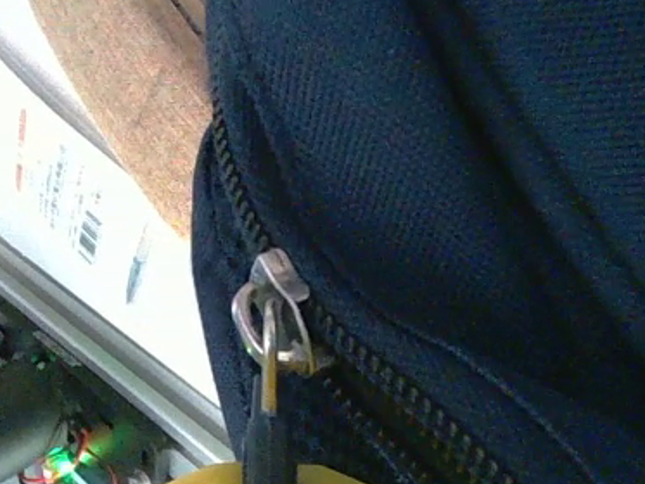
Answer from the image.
1. Compute the norm of the vector from point (573, 166) to the zipper slider at (272, 310). Report lengths in cm. Digits only.
4.3
2. What depth does the camera see point (623, 367) at, in cm? Digits only.
9.5
3. Is it point (192, 106) or the zipper slider at (272, 310) that's farther from the camera?
point (192, 106)
4. Is point (367, 331) less than 20 cm away from where the picture was taken? (Y/N)
Y
5. quick check: point (313, 248) or point (26, 19) closer to cam?
point (313, 248)
